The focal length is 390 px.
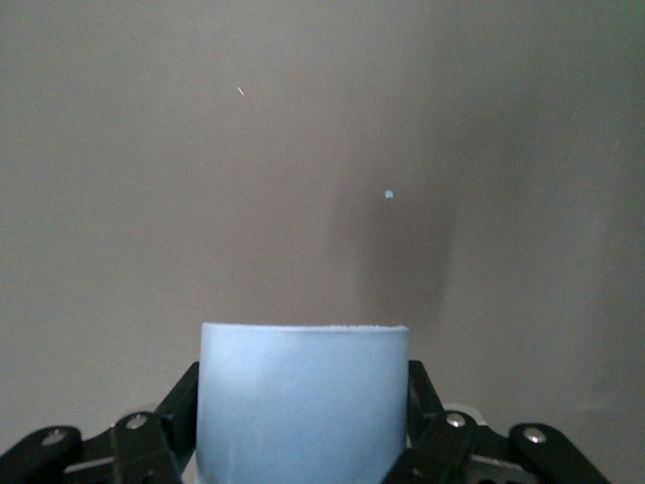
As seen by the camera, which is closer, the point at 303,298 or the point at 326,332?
the point at 326,332

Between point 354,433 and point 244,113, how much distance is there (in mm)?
298

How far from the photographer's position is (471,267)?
1.127 ft

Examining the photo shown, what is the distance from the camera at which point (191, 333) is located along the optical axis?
33.0cm

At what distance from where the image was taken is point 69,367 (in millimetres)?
324

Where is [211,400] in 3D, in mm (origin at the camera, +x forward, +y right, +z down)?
(112, -33, 45)

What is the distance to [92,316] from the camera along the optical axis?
1.072 feet

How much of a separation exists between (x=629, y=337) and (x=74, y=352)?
486mm

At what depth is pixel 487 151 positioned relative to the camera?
0.348m

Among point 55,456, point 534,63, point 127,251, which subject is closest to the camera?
point 55,456

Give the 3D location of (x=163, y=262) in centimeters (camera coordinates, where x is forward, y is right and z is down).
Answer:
(33.1, -13.8, 1.6)

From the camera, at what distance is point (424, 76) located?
0.348m

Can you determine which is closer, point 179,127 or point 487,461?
point 487,461

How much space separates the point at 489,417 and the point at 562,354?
8.7 cm

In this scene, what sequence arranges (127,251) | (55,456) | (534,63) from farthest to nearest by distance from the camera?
(534,63) → (127,251) → (55,456)

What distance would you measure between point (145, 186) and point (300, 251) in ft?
0.473

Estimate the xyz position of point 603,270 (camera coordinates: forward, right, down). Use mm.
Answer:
(349, 251, 25)

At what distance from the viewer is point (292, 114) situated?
0.341m

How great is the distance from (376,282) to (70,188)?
0.900 feet

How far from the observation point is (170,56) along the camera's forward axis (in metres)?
0.337

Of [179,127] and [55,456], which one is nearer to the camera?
[55,456]

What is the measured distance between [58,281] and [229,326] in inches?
11.49

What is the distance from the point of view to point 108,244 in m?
0.329
